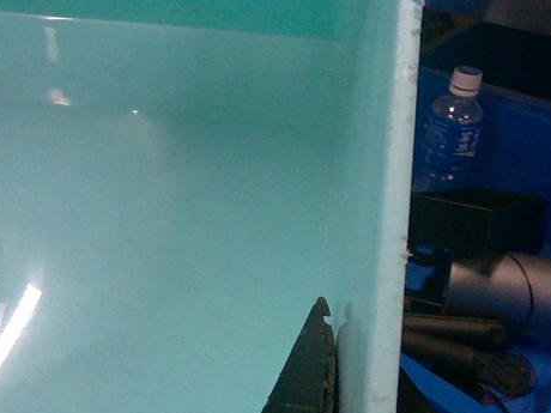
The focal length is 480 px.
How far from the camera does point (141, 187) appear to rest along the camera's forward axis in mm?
181

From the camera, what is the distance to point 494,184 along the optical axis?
1.955 ft

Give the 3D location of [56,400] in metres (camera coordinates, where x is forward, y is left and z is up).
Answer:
(0.157, 0.071, -0.063)

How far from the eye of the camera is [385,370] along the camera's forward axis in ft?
0.22

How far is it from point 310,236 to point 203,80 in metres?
0.07

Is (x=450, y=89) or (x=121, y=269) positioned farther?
(x=450, y=89)

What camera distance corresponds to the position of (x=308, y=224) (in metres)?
0.17

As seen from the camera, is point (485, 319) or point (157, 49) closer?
point (157, 49)

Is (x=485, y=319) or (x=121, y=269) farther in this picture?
(x=485, y=319)

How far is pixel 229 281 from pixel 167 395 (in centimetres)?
4.1

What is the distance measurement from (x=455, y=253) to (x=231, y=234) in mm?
358

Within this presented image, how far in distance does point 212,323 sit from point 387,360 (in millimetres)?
103

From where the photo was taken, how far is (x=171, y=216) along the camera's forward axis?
0.18 m

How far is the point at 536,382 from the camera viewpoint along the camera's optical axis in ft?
1.40

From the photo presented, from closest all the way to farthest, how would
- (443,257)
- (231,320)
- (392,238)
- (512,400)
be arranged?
(392,238) → (231,320) → (512,400) → (443,257)

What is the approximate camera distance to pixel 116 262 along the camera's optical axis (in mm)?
172

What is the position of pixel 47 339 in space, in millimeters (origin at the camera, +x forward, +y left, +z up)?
(165, 78, -45)

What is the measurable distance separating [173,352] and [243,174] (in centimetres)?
6.8

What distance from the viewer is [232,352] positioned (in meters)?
0.16

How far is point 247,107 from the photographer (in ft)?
0.59

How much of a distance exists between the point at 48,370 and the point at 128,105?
9.9cm

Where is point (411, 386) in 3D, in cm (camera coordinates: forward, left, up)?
(7.3, -2.1, -2.8)

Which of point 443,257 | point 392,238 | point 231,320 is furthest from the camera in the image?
point 443,257
